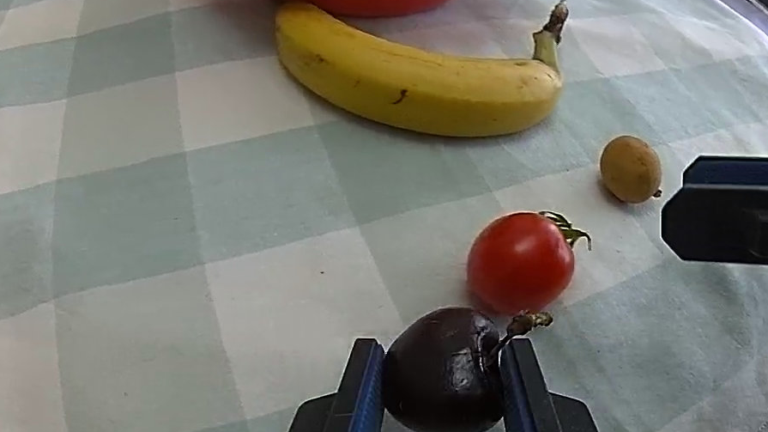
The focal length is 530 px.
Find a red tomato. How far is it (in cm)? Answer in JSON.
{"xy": [520, 263], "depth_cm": 15.5}
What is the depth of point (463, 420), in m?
0.109
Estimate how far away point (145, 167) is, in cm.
17.9
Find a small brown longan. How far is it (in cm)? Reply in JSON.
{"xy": [629, 167], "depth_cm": 20.1}
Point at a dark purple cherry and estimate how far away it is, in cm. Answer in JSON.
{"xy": [445, 384], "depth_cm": 10.8}
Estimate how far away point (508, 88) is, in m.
0.208
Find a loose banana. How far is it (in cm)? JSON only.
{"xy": [415, 74], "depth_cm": 19.8}
